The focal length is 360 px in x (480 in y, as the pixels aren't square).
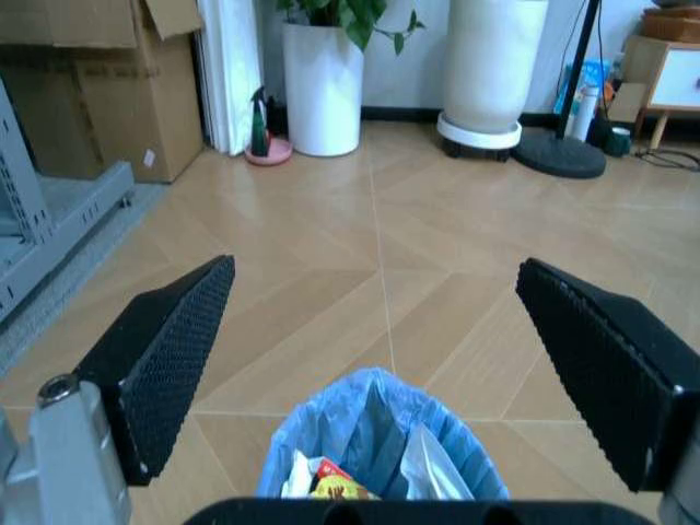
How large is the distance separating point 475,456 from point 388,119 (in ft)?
6.192

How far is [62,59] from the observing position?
1202 millimetres

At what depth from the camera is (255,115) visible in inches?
58.64

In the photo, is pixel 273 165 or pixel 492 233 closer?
pixel 492 233

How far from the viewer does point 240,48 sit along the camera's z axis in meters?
1.483

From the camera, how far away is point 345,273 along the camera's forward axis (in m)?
1.009

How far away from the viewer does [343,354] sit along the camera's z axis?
2.609 ft

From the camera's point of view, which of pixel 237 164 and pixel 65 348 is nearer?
pixel 65 348

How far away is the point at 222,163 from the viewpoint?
1.543 metres

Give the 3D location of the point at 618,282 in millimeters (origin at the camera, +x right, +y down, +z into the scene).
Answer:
(785, 39, 1022)

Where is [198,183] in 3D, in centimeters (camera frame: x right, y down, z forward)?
(-59.1, -24.2, 140.4)

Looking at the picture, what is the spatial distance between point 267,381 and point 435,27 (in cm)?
173.8

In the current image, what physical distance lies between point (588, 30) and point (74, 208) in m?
1.981

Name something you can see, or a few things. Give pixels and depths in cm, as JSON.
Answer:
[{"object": "bin", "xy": [377, 454], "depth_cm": 41.9}]

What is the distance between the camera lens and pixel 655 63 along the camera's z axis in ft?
5.603

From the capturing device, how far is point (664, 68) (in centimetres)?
167.0

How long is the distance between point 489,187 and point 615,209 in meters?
0.462

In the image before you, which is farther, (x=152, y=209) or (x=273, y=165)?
(x=273, y=165)
